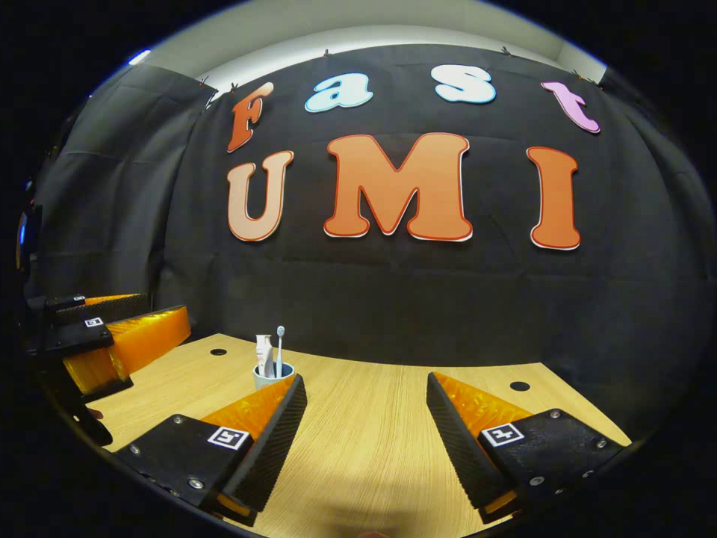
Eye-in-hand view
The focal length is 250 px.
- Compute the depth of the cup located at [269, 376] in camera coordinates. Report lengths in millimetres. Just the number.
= 361
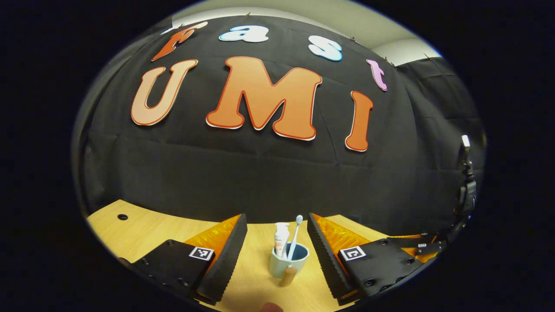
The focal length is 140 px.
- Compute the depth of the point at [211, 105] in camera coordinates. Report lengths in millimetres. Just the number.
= 401
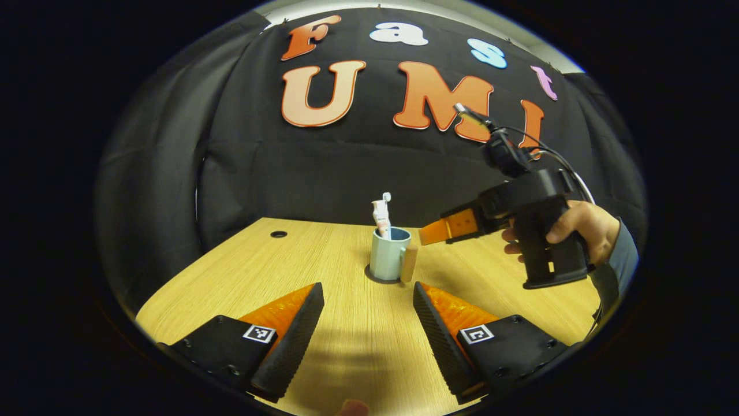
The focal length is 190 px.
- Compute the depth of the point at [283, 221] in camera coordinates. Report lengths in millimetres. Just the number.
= 712
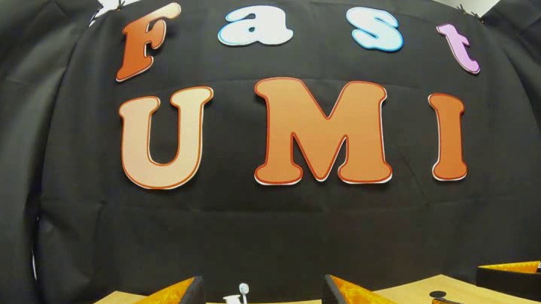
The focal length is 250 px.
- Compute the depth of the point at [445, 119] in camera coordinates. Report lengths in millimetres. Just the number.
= 658
